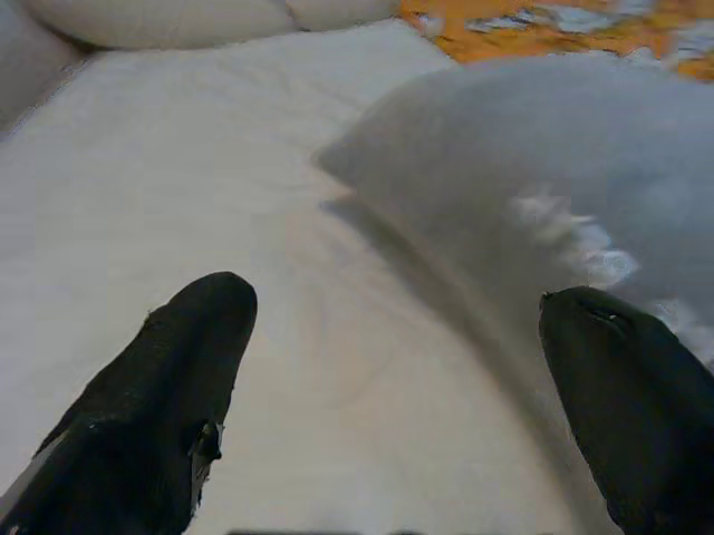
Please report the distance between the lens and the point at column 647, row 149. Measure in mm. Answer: Roughly 213 millimeters
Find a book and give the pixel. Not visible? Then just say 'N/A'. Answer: N/A
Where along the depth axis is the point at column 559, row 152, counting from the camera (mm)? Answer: Roughly 227 millimeters
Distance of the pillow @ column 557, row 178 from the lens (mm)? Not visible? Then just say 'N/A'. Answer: Roughly 219 millimeters
